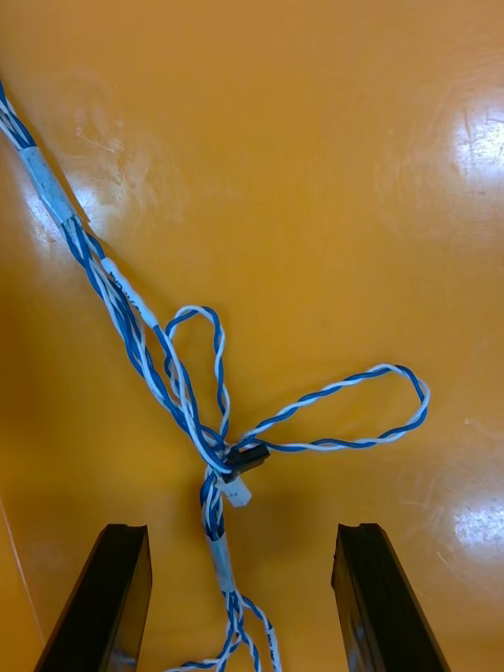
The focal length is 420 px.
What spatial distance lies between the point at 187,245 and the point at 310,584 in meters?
0.108

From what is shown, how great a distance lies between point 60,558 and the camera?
128 millimetres

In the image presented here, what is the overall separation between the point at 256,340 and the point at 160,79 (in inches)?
2.64

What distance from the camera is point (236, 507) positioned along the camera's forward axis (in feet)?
0.399

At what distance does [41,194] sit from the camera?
0.100 m

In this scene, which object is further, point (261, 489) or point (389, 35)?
point (261, 489)

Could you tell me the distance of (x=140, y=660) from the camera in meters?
0.138

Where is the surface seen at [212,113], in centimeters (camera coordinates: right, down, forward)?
(-0.7, -5.3, 9.8)

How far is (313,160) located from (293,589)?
0.409 feet

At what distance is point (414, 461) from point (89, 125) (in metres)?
0.122

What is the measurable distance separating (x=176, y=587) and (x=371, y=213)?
12.4 centimetres

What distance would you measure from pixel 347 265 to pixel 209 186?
0.039 meters

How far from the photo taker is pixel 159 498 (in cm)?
12.2

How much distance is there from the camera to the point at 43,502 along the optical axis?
0.405 feet

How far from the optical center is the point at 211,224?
4.07 inches

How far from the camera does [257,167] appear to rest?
0.328ft

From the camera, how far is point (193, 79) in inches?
3.79

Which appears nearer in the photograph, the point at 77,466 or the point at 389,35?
the point at 389,35

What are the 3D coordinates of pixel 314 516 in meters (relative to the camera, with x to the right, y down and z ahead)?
(0.021, 0.053, 0.122)

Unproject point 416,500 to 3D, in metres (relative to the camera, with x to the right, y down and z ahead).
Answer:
(0.050, 0.048, 0.119)
